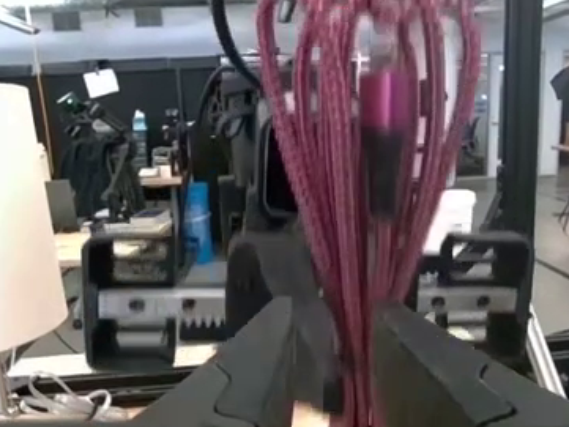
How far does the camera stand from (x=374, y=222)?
0.360 feet

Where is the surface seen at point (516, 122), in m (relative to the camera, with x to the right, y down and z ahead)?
(0.298, -0.117, 0.656)

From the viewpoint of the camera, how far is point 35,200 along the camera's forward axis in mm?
516

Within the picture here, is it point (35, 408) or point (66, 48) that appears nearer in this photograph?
point (35, 408)

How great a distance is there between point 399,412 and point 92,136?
10.654ft

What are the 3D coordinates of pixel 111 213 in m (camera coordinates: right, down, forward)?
(-0.907, 0.002, 2.679)

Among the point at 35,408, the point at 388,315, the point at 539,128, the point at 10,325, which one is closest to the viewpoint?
the point at 388,315

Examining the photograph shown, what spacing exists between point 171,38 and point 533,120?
4.807 metres

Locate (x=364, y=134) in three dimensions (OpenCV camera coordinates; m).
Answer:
(0.016, -0.016, 0.105)

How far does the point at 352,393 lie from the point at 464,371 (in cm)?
5.9

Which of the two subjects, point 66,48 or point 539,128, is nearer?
point 539,128

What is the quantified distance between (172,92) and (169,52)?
509 millimetres

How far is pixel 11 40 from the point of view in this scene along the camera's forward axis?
490.7cm

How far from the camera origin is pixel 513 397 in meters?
0.063

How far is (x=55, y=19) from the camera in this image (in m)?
4.888

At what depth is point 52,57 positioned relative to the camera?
490.0cm

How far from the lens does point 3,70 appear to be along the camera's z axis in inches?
187.23

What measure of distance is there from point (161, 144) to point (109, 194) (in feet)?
6.500

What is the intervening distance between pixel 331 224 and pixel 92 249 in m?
0.127

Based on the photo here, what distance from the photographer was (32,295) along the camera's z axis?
501 mm

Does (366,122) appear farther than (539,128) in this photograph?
No

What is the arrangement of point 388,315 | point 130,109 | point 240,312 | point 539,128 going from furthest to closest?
point 130,109 → point 539,128 → point 240,312 → point 388,315

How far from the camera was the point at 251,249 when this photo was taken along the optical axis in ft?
0.655
